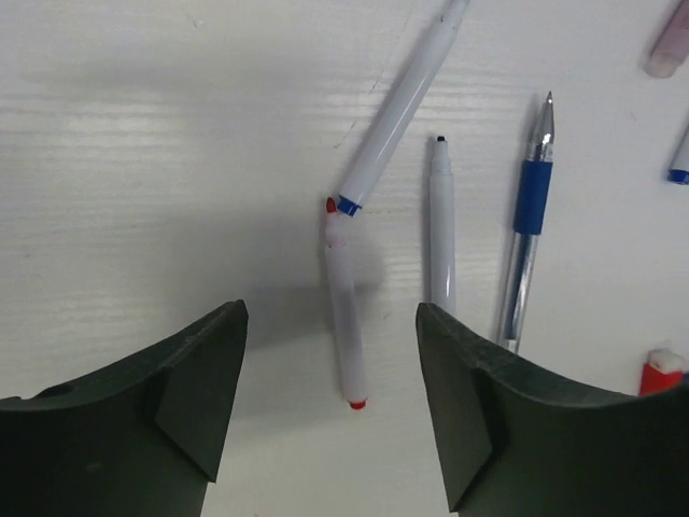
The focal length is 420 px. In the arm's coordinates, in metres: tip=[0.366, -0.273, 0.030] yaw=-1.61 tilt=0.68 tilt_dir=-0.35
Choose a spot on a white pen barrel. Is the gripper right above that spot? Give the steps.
White pen barrel: pixel (340, 279)
Where the gripper would land: (322, 296)
Error right in the picture: about 0.007 m
Error up in the picture: about 0.006 m
Picture right, in the arm's axes = (cos(yaw), sin(yaw)) = (cos(-1.61), sin(-1.61)) = (-0.039, -0.999)
Picture up, in the arm's axes = (-sin(yaw), cos(yaw)) = (0.999, -0.039)
Move = error right * picture right + error up * picture up = 0.007 * (-0.039, -0.999) + 0.006 * (0.999, -0.039) = (0.006, -0.007) m
New position = tip + move = (0.366, -0.273) + (0.006, -0.007) = (0.372, -0.280) m
Distance to move = sqrt(0.006^2 + (-0.007)^2) = 0.009 m
Lined up (within 0.02 m)? 0.009 < 0.02, so yes
